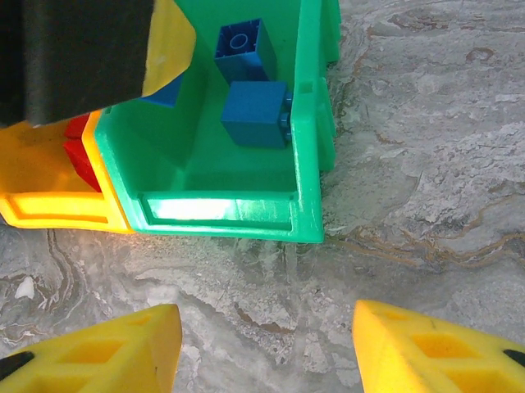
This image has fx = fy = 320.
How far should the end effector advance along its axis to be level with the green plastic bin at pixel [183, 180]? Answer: 14.9cm
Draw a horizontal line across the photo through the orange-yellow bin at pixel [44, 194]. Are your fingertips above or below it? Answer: below
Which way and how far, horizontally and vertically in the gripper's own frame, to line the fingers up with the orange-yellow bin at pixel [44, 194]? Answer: left 15.5cm, then down 2.2cm
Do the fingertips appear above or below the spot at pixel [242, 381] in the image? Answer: above
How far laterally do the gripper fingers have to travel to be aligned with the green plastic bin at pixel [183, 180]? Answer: left 6.0cm
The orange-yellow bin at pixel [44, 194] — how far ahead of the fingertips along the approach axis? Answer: 13.4cm
